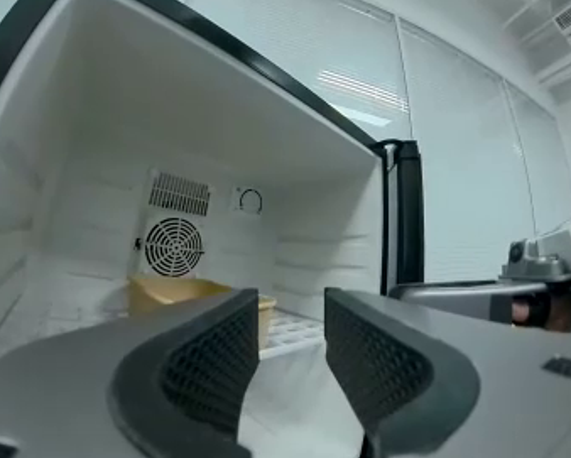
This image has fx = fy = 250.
Question: What's the 3D distance the point at column 141, row 261 to the point at column 494, row 149?
A: 121 centimeters
B: 176 centimeters
Answer: B

Question: What's the range from the camera to the point at column 141, row 261?
A: 68 centimeters
B: 31 centimeters
C: 149 centimeters
Answer: B

Question: How far from the camera would you say the point at column 134, row 120 is?
A: 25 centimeters
B: 18 centimeters
C: 13 centimeters
Answer: A

Question: Which sits in front relative to the camera, the point at column 472, row 26 or the point at column 296, row 54?
A: the point at column 296, row 54
B: the point at column 472, row 26
Answer: A

Question: Depth estimate for the point at column 483, row 4, please.
A: 97 centimeters
B: 148 centimeters
C: 64 centimeters
D: 225 centimeters
Answer: B

Question: Quick one: depth of the point at column 318, row 0?
A: 22 centimeters
B: 95 centimeters
C: 45 centimeters
D: 10 centimeters
Answer: B

Question: what's the real distance the point at column 134, row 120 to the point at column 472, row 26
A: 506 centimeters
B: 246 centimeters
Answer: B

Question: How far is the point at column 494, row 149 from me, looking through this camera?
A: 121 centimeters
B: 397 centimeters
C: 219 centimeters
D: 67 centimeters
Answer: A

